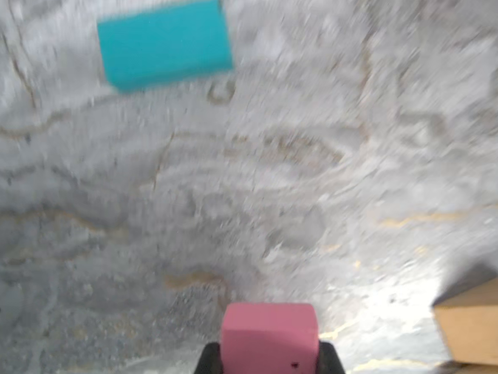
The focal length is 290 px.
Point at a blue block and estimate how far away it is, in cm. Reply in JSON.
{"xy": [168, 44], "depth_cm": 13.3}
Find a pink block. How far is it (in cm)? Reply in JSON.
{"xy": [267, 333], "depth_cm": 8.3}
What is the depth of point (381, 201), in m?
0.146
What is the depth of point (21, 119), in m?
0.148
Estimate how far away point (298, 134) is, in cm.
14.7
